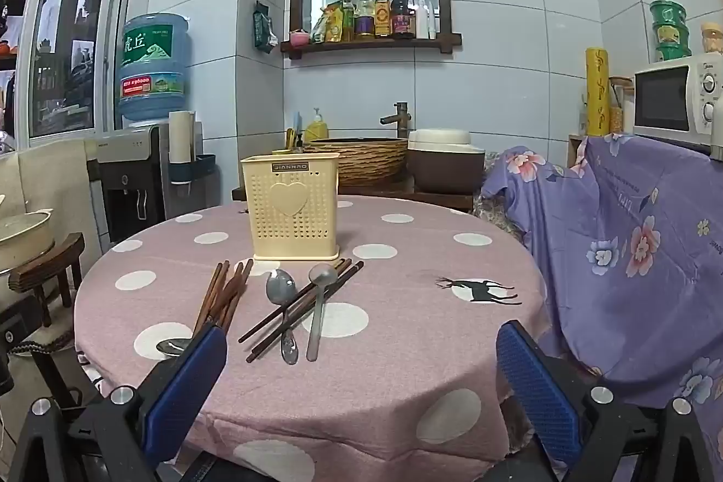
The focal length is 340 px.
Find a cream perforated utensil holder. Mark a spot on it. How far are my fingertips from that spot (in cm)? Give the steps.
Where the fingertips would meet: at (363, 320), depth ≈ 12.9 cm
Cream perforated utensil holder: at (291, 190), depth ≈ 47.0 cm
Ahead = object depth − fingertip depth = 47.0 − 12.9 = 34.1 cm
Right of the fingertips ≈ -9.9 cm
Down from the fingertips ≈ -9.1 cm
Total distance = √(ahead² + right² + down²) = √(34.1² + (-9.9)² + (-9.1)²) = 36.7 cm
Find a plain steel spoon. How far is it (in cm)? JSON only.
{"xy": [321, 273], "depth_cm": 41.4}
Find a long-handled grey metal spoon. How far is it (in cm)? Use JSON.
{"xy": [279, 286], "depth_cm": 38.6}
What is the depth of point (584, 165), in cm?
101.1
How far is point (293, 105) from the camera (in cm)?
143.3
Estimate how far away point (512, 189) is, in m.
0.874
